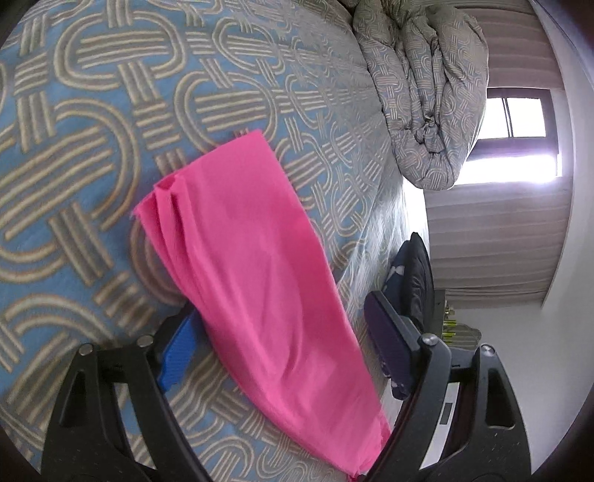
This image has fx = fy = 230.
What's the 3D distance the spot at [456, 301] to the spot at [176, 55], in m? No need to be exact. The actual distance between the spot at [456, 301] and the spot at [176, 55] is close to 3.14 m.
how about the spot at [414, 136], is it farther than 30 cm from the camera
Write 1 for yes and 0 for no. 1
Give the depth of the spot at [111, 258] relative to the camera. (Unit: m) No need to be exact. In camera coordinates, the spot at [111, 258] has a depth of 0.07 m.
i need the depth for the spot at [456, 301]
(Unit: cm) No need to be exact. In this image, the depth of the spot at [456, 301] is roughly 216 cm.
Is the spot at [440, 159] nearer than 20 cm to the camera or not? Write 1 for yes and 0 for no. 0
